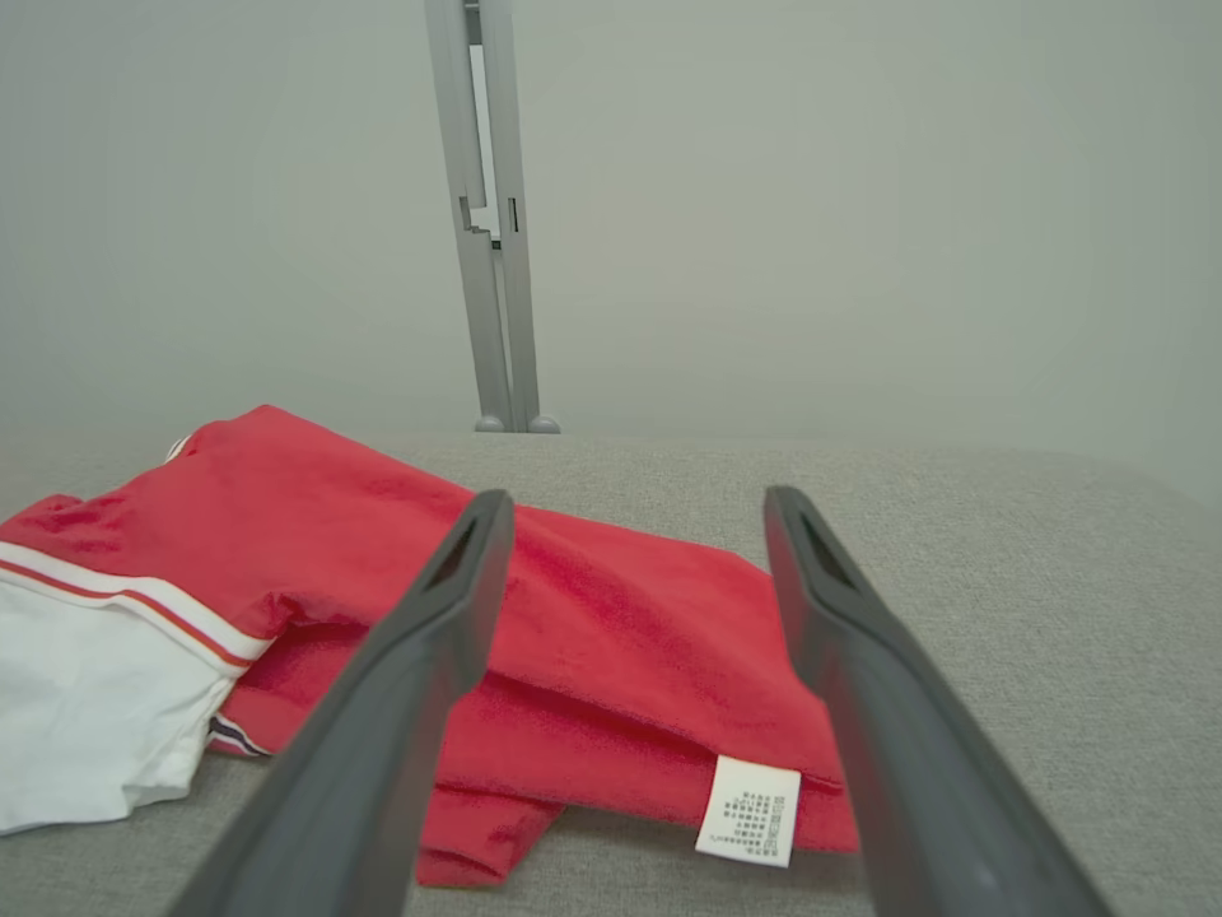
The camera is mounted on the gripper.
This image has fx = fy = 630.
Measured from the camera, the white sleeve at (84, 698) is 24.2 centimeters away.
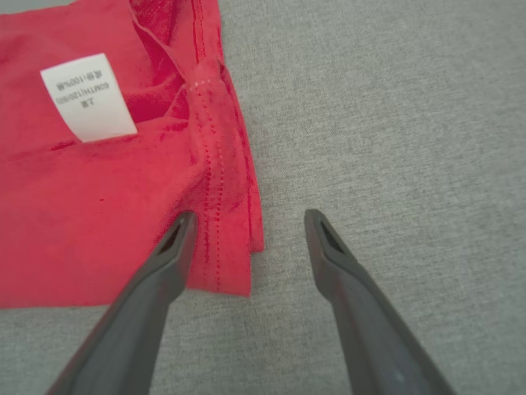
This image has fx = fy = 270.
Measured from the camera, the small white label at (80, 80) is 10.5 centimeters away.
